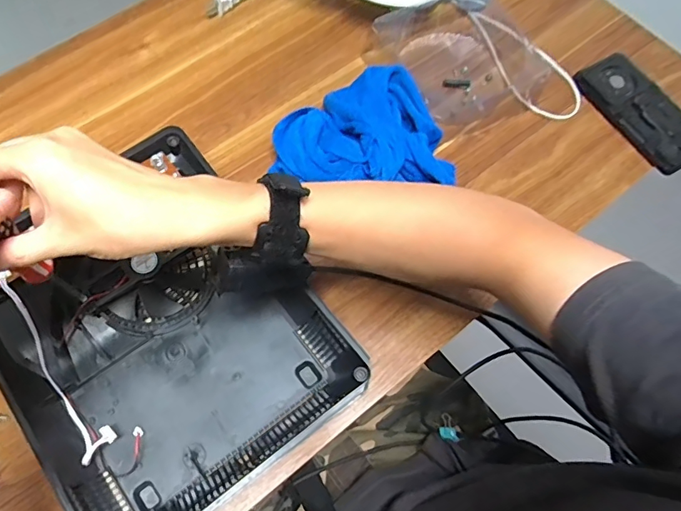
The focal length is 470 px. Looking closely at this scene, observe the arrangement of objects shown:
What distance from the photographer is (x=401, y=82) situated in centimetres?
56.4

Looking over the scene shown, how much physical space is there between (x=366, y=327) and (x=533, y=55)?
17.02 inches

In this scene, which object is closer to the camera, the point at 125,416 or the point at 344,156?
the point at 125,416

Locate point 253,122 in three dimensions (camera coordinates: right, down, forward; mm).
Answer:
(-108, -161, 586)

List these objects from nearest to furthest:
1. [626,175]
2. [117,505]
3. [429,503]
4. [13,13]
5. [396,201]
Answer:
1. [396,201]
2. [117,505]
3. [429,503]
4. [626,175]
5. [13,13]

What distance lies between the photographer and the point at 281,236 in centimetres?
31.0

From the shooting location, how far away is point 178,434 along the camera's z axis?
0.411 metres

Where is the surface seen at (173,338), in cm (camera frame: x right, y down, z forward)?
(-16.4, 8.2, 44.7)

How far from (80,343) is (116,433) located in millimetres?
96

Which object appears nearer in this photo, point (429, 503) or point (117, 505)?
point (117, 505)

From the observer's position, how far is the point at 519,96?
0.638 meters

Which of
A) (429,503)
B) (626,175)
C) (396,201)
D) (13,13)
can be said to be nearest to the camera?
(396,201)

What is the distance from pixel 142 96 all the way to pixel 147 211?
37.7 cm

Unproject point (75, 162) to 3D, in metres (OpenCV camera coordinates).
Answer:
(-0.157, -0.055, 0.272)

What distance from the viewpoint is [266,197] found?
0.307 metres

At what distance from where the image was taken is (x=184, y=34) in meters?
0.644

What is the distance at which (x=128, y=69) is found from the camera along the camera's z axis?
2.001 feet

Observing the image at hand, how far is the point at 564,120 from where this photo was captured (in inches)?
24.39

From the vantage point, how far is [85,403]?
1.358ft

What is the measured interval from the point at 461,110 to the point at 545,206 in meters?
0.156

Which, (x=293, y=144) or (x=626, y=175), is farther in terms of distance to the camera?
(x=626, y=175)

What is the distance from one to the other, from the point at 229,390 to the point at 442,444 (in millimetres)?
265

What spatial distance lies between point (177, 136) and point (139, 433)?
30.6 cm
